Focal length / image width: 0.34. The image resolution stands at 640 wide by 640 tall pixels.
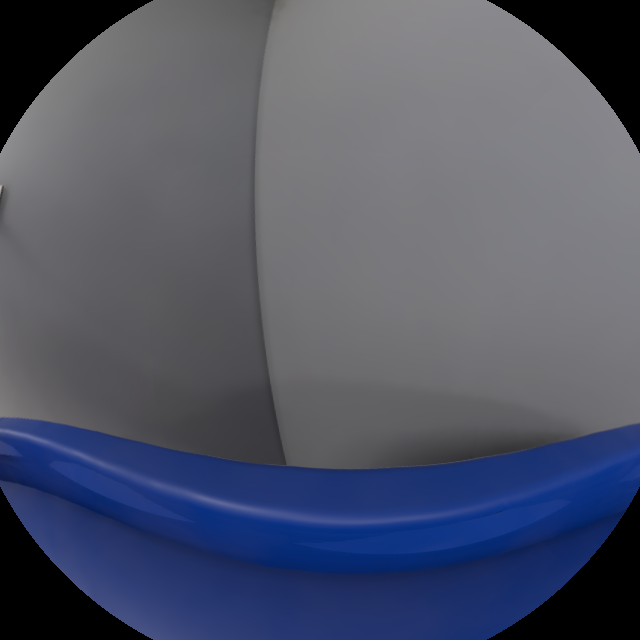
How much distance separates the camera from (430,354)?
210 mm

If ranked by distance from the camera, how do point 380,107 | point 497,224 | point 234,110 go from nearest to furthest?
1. point 497,224
2. point 380,107
3. point 234,110

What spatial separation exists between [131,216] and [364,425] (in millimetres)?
567

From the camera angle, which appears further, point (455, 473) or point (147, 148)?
point (147, 148)

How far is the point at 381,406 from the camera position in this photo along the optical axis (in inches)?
10.82

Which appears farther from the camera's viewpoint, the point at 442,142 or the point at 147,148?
the point at 147,148

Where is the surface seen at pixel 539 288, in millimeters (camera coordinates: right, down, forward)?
(183, -26, 114)

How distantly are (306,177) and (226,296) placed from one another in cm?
29.3

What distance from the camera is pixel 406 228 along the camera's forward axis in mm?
203

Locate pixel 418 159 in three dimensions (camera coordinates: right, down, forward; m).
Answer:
(0.103, -0.168, 0.168)

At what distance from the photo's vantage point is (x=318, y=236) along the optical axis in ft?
1.01

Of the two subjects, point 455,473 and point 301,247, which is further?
point 301,247

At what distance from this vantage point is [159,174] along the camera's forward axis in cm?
28.7

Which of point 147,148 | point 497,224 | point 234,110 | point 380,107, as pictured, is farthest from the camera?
point 234,110

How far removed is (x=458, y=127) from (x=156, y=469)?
30.1 cm

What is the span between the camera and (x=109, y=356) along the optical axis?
281 mm

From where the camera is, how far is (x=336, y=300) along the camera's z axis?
0.30 m

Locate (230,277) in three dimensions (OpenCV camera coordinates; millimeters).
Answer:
(-196, -93, 442)

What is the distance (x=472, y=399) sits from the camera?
6.93 inches

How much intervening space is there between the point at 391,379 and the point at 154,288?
0.44 metres

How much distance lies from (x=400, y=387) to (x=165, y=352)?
433mm

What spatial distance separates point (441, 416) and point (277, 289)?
1.174 ft

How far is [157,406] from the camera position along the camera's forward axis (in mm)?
355
